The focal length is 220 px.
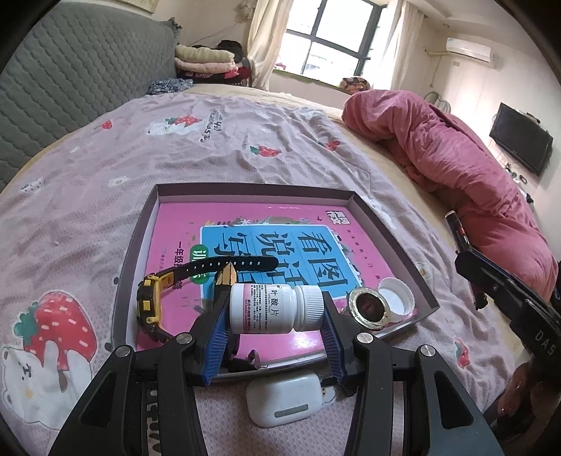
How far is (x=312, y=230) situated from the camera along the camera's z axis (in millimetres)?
283

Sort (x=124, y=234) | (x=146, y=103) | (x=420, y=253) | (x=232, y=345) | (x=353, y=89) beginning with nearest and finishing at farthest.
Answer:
1. (x=232, y=345)
2. (x=124, y=234)
3. (x=420, y=253)
4. (x=146, y=103)
5. (x=353, y=89)

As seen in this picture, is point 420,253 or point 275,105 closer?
point 420,253

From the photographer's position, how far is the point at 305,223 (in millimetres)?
293

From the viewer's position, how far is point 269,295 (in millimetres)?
102

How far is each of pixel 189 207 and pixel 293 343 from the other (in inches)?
8.13

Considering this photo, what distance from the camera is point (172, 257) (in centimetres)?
20.4

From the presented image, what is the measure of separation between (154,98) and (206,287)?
87.2 cm

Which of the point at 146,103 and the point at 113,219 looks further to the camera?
the point at 146,103

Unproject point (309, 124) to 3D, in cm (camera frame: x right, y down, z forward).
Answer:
(12.0, -43.4, 72.1)

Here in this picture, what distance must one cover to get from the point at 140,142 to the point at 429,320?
1.985ft

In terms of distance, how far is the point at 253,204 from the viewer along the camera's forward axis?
29.9 centimetres

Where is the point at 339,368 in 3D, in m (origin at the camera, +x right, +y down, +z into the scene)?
(0.024, 0.048, 0.069)

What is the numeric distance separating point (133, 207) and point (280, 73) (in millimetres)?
2859

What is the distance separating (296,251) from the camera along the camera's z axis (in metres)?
0.249

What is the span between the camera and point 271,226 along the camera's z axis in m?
0.272

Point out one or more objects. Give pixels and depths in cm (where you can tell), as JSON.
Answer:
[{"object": "pink strawberry-print bedspread", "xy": [105, 168], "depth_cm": 28.2}, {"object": "white cap", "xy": [396, 296], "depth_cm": 21.8}, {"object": "crumpled pink quilt", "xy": [455, 158]}, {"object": "shallow tray", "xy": [252, 189], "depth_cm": 29.1}, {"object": "white pill bottle", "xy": [275, 309], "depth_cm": 9.8}, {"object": "gold ring-shaped lid", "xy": [368, 309]}]

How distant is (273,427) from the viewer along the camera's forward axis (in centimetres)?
12.1
